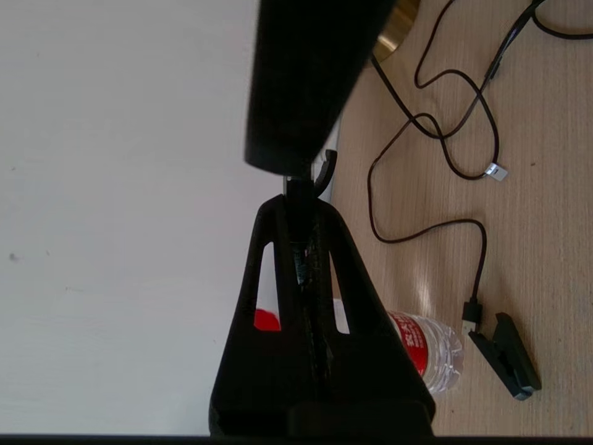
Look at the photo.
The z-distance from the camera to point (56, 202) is 0.357 m.
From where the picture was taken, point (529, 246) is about 0.358 m away.
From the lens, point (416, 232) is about 0.456 m away.
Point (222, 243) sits 0.460 m from the camera.
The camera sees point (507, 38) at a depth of 0.423 m.
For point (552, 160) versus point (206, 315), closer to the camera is point (552, 160).
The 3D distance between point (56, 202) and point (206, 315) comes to 0.192 m.
